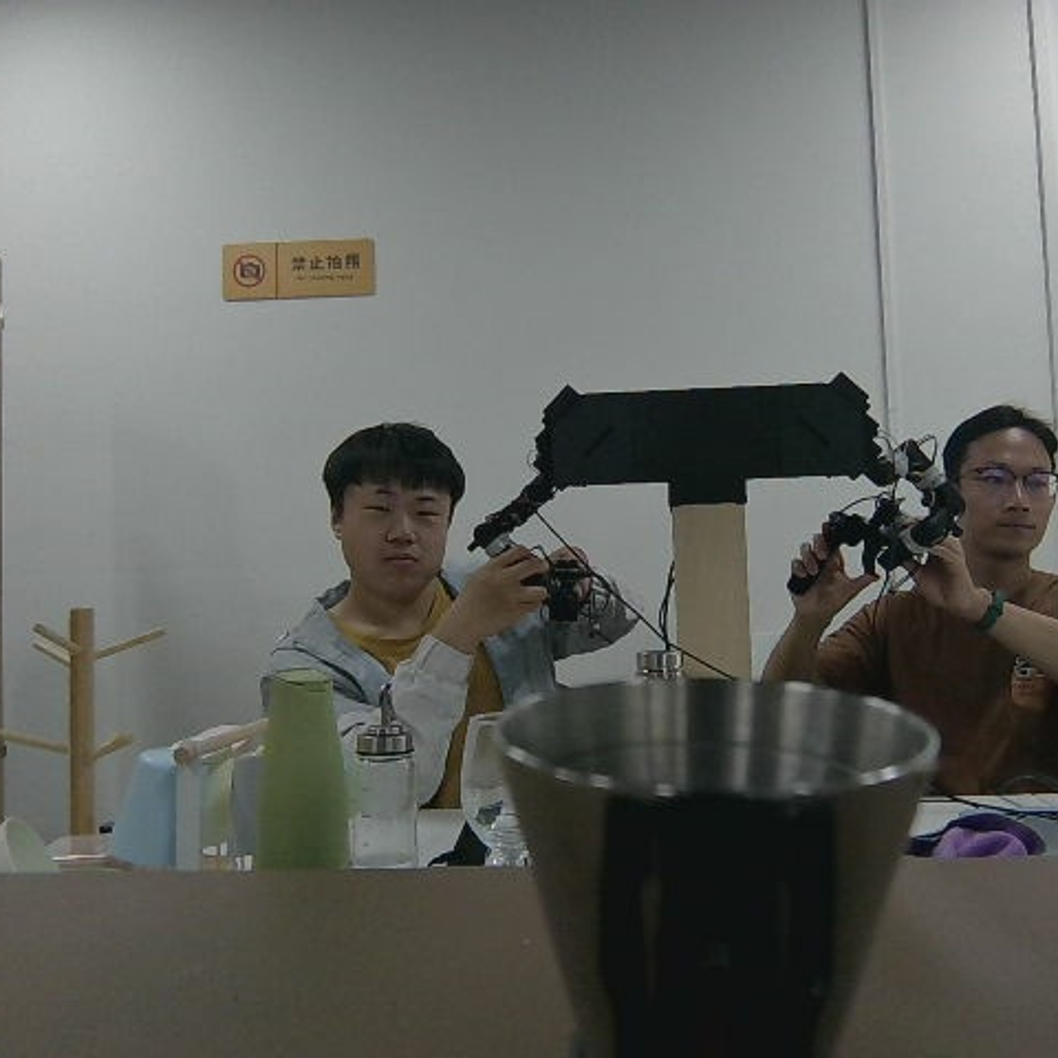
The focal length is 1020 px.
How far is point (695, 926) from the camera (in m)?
0.224
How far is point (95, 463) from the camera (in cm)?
271.4
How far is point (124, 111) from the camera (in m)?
2.780
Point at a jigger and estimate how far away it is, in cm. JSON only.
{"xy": [719, 825], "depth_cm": 22.1}
